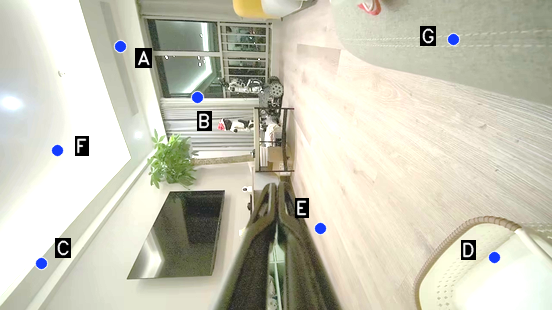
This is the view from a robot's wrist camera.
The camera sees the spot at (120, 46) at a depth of 3.38 m.
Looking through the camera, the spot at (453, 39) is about 0.22 m away.
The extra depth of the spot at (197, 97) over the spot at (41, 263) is 2.09 m.
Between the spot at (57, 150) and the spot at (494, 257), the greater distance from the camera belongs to the spot at (57, 150).
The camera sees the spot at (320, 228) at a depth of 1.65 m.
